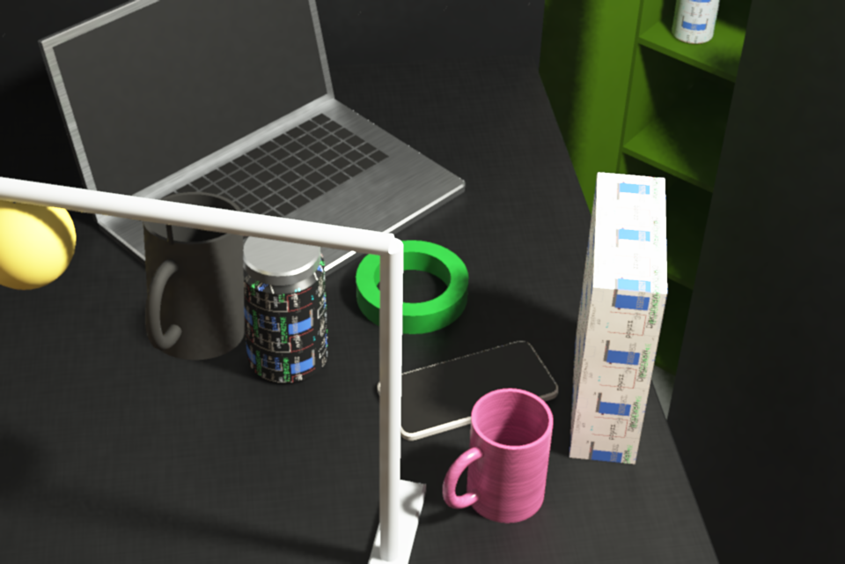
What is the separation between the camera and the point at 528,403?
1.17 metres

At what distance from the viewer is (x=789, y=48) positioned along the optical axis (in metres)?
1.63

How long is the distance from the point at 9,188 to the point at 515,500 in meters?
0.48

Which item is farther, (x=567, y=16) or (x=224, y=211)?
(x=567, y=16)

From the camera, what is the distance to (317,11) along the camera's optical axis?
1559 mm

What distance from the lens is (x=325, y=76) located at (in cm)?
159.5

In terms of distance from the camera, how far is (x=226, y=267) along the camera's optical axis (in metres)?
0.98

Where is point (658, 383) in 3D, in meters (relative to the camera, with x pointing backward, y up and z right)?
(-2.606, -0.190, 0.441)

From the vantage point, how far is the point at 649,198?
3.866 ft

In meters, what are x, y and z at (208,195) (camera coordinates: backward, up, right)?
(-1.006, 0.062, -0.154)

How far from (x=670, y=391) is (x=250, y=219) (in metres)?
1.78

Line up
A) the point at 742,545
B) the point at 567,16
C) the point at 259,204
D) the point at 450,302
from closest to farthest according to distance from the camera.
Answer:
the point at 450,302, the point at 259,204, the point at 742,545, the point at 567,16

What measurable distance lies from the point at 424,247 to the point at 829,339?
0.50 m

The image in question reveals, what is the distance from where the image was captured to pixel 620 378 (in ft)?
3.81

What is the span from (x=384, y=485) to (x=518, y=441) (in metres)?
0.17

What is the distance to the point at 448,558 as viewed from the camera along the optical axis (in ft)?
3.77
